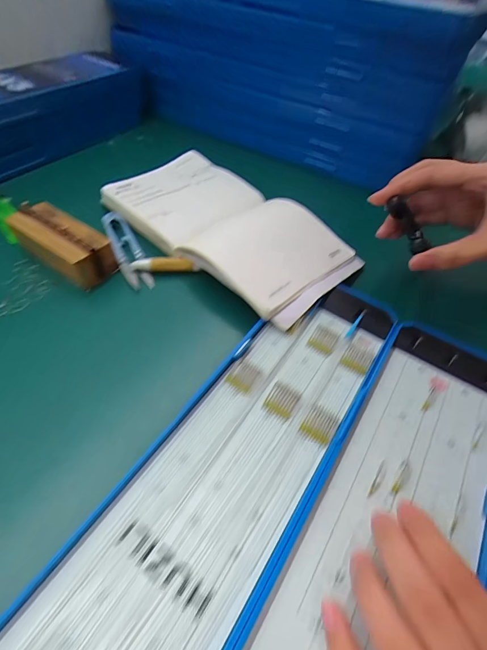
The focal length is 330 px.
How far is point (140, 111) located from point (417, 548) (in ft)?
1.848

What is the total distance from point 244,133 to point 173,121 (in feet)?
0.409

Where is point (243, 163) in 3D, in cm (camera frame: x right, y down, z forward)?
(0.0, -22.7, 46.4)

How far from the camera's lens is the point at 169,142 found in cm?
49.7

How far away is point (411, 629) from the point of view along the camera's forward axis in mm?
120

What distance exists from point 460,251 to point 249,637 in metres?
0.260

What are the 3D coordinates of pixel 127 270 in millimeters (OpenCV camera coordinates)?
(-102, -47, 289)

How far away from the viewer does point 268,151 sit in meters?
0.454

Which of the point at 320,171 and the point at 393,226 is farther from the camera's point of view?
the point at 320,171

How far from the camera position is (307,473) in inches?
7.56

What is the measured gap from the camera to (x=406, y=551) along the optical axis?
0.143 meters

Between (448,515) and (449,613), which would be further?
(448,515)

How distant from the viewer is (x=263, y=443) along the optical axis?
202mm

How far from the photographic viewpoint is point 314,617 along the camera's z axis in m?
0.152

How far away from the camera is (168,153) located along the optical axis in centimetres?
49.6

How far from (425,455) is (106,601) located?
18.6 cm

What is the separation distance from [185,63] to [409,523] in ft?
1.837

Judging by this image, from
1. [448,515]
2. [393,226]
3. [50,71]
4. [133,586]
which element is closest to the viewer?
[133,586]

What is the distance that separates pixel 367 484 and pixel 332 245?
206 millimetres

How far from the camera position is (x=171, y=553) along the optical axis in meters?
0.164

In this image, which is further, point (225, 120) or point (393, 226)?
point (225, 120)

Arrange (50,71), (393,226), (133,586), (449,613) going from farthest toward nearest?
(50,71) > (393,226) > (133,586) > (449,613)

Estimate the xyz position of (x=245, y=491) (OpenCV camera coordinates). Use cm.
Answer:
(0.1, 9.3, 18.4)
